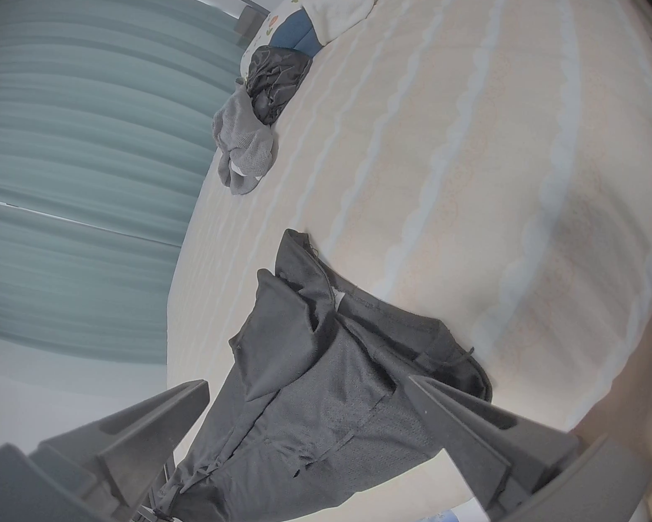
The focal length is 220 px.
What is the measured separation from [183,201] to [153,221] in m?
0.273

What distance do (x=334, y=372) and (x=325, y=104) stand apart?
339 mm

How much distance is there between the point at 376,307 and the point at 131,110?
1732 mm

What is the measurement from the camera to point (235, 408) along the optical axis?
25.5 cm

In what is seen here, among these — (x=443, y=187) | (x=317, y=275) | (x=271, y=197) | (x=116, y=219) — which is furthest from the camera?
(x=116, y=219)

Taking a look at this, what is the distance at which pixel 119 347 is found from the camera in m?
1.491

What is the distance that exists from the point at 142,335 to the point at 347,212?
7.965 ft

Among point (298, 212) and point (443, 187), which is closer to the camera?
point (443, 187)

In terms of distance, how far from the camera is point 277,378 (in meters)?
0.194

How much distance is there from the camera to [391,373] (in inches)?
4.90

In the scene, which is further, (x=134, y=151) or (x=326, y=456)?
(x=134, y=151)

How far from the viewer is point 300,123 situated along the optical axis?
0.323m

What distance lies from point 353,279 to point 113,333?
2.461 m

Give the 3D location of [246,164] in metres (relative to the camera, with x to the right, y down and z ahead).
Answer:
(-0.139, -0.175, 0.356)

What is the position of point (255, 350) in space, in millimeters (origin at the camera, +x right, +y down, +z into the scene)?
(-83, 106, 235)

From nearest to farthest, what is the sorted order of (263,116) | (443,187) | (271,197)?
(443,187) < (271,197) < (263,116)

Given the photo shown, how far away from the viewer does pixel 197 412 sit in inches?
2.67

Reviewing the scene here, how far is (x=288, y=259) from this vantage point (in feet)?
0.730

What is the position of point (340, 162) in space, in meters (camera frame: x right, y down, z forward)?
(0.017, -0.107, 0.227)

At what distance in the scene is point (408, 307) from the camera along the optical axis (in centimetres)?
14.0

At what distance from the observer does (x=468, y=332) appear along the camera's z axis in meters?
0.109

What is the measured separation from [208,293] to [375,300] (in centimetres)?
46.4

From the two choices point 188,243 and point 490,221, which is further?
point 188,243
